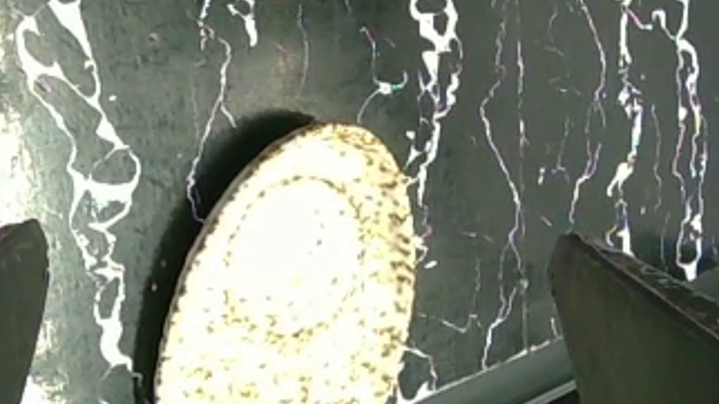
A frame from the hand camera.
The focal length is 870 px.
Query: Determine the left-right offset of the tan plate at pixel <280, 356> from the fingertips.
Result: left: 1.3 centimeters
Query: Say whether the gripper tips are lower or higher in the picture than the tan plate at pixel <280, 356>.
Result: higher
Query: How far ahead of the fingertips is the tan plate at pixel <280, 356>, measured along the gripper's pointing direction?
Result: approximately 7.7 centimeters
